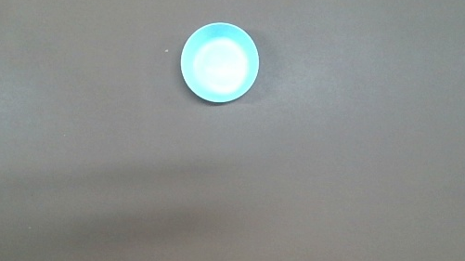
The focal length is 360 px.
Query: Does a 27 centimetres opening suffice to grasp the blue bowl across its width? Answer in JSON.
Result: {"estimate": true}
